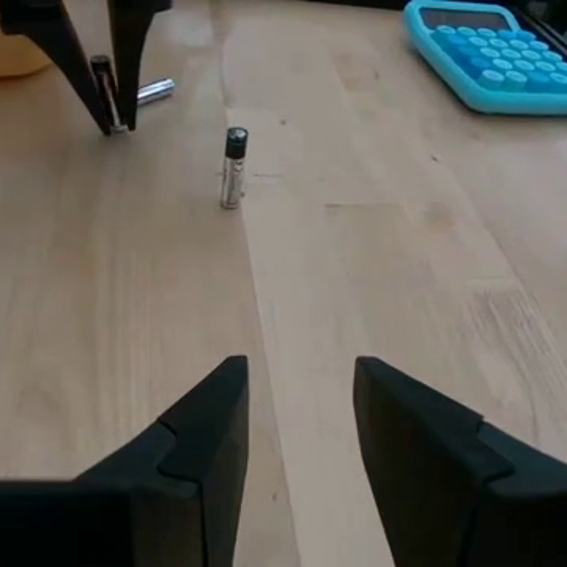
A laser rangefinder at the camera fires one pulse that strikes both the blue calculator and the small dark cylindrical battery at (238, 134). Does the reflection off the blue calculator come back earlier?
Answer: no
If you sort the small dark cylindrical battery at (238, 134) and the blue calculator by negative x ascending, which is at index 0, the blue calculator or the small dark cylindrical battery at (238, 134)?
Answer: the blue calculator
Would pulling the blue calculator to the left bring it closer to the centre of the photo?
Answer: yes
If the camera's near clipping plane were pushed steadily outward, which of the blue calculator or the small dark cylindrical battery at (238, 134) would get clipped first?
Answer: the small dark cylindrical battery
